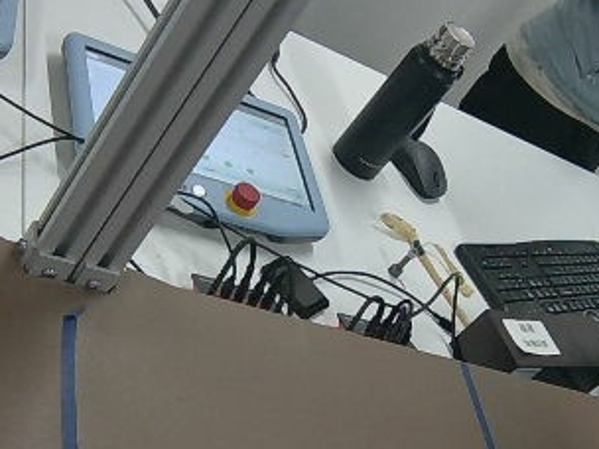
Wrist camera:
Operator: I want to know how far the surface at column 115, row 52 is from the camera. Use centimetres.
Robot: About 103.0 centimetres.
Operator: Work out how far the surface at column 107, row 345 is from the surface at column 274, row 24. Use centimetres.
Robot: About 25.3 centimetres.
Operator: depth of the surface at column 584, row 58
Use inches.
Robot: About 67.1 inches.
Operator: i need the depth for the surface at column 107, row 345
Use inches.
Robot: About 25.1 inches.
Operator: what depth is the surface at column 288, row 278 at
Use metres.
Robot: About 0.925 metres.
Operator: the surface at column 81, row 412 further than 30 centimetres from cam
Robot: Yep.
